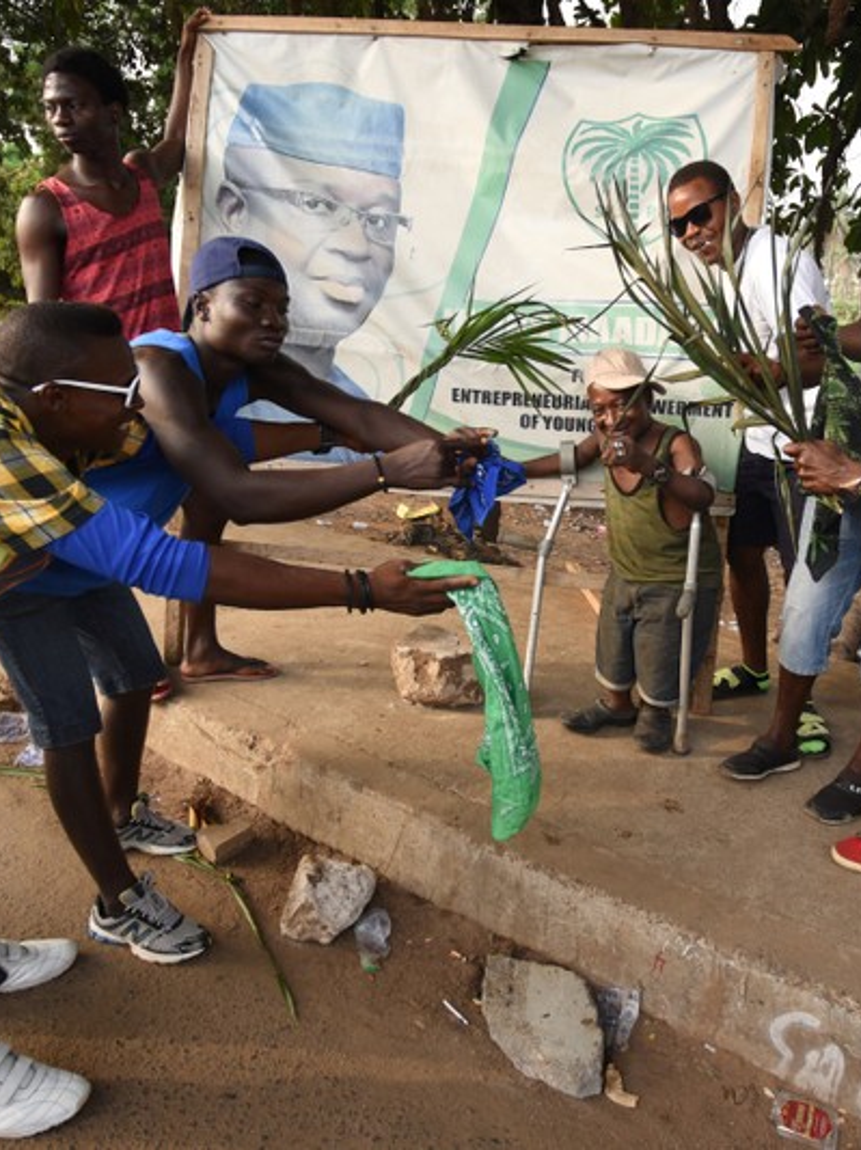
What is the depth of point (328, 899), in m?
2.71
